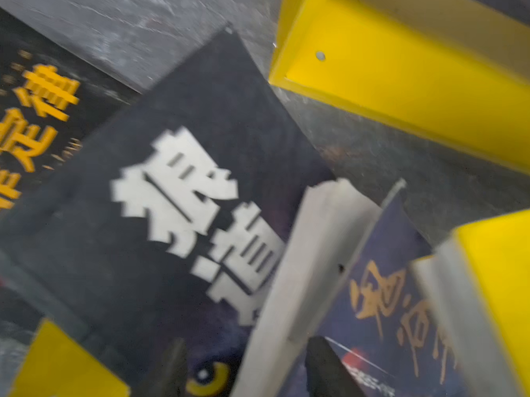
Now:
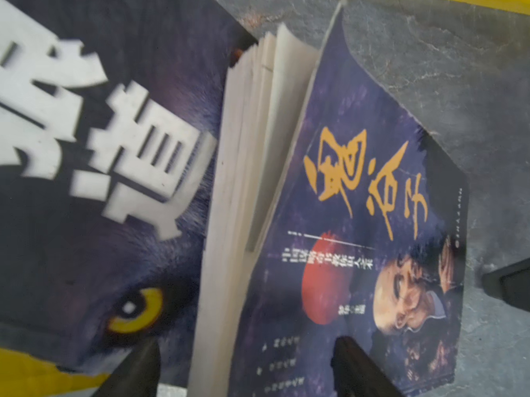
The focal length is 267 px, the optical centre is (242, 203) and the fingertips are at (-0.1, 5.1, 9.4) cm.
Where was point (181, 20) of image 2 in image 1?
[294, 165]
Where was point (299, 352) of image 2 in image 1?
out of view
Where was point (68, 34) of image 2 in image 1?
[223, 165]
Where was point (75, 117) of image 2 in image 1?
[210, 219]
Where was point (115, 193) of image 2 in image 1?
[218, 279]
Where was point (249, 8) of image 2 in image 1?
[334, 143]
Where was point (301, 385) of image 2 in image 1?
out of view
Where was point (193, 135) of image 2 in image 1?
[281, 248]
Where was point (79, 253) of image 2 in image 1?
[182, 318]
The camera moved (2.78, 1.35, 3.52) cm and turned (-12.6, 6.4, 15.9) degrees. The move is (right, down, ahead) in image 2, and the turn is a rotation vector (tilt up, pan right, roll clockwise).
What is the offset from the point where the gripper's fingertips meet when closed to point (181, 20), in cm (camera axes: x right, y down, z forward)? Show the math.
Same point in image 1: (294, 165)
Lens distortion: small, but non-square pixels can throw off triangulation
Depth ~ 11.0 cm
Right of the camera ~ -2.5 cm
Down from the camera ~ -7.1 cm
Offset = (right, down, depth) - fingertips = (-2.5, -7.1, 11.0) - (-0.1, 5.1, 9.4) = (-2.4, -12.2, 1.6) cm
Is that point where the fingertips would close? no
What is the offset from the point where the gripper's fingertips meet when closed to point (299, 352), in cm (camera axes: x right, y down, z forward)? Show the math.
Same point in image 1: out of view, so can't triangulate
Depth ~ 11.0 cm
Right of the camera ~ 2.3 cm
Down from the camera ~ 5.7 cm
Offset = (right, down, depth) - fingertips = (2.3, 5.7, 11.0) - (-0.1, 5.1, 9.4) = (2.4, 0.6, 1.6) cm
Is that point where the fingertips would close? maybe
